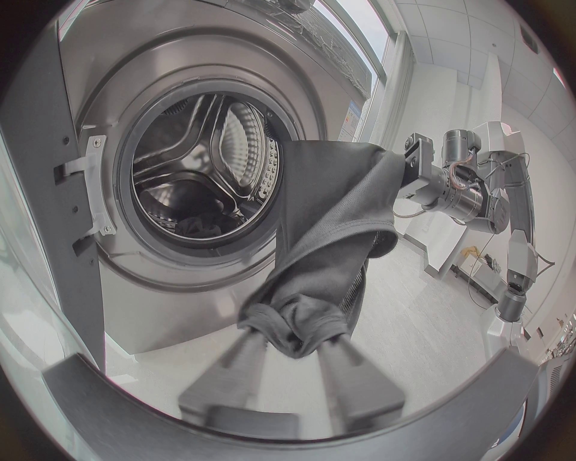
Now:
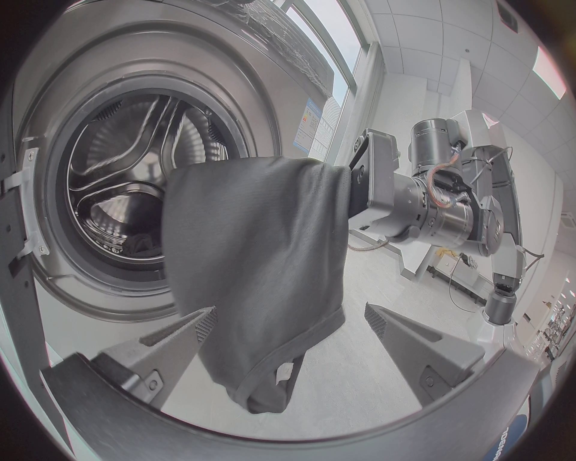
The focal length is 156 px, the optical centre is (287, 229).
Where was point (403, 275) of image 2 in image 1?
[426, 271]
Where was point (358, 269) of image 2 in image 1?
[383, 261]
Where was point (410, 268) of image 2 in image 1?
[434, 265]
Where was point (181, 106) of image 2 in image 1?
[226, 102]
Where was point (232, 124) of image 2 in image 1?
[290, 126]
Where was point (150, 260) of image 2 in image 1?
[207, 241]
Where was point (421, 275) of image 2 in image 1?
[444, 273]
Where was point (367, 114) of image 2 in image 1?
[398, 104]
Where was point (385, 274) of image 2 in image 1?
[409, 268]
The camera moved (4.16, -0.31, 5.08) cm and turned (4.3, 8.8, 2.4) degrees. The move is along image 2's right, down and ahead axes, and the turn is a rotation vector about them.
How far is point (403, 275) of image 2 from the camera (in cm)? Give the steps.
Match in image 1: (426, 271)
Lens distortion: too large to triangulate
Depth ≈ 145.0 cm
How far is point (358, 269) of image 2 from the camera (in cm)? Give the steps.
Match in image 1: (383, 261)
Lens distortion: too large to triangulate
Depth ≈ 127.8 cm
